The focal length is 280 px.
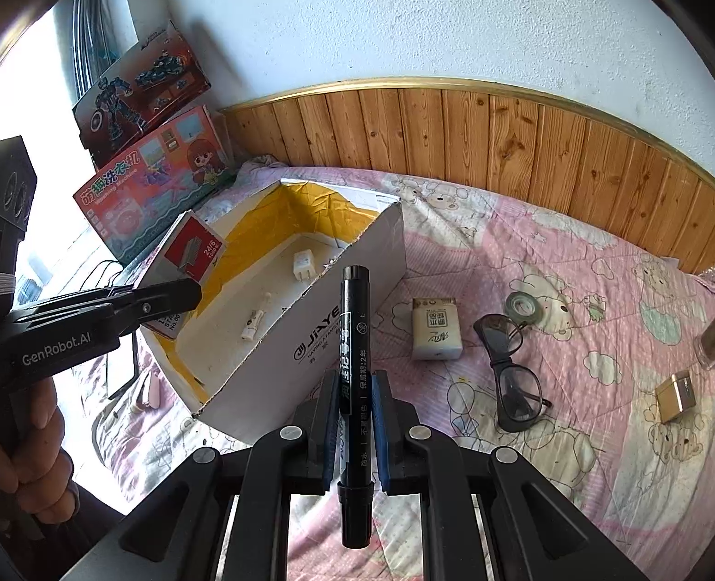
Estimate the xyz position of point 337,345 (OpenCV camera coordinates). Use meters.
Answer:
(-0.022, 0.061, 0.309)

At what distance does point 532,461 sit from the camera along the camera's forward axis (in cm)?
20.2

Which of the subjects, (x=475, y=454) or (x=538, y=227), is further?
(x=538, y=227)

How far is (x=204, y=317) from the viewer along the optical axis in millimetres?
395

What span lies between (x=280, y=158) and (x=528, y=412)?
0.848 metres

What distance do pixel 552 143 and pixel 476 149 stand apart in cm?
15.7

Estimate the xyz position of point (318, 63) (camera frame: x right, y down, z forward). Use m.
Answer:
(-0.085, -0.516, 0.489)

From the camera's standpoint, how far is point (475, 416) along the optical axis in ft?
0.817

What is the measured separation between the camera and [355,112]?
54.7 centimetres

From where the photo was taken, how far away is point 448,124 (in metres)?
0.466

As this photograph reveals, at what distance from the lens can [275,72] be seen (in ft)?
1.787

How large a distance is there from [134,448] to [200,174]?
2.590 feet

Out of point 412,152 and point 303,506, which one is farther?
point 412,152

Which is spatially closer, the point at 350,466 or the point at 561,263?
the point at 350,466

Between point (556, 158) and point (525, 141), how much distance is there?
0.065 meters

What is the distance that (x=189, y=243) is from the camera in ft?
0.489

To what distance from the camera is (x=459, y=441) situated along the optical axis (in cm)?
23.6

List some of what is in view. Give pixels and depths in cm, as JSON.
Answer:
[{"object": "tissue pack", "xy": [435, 329], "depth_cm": 30.2}, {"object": "black marker", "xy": [354, 361], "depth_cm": 11.7}, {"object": "pink blanket", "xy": [585, 315], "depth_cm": 29.6}]
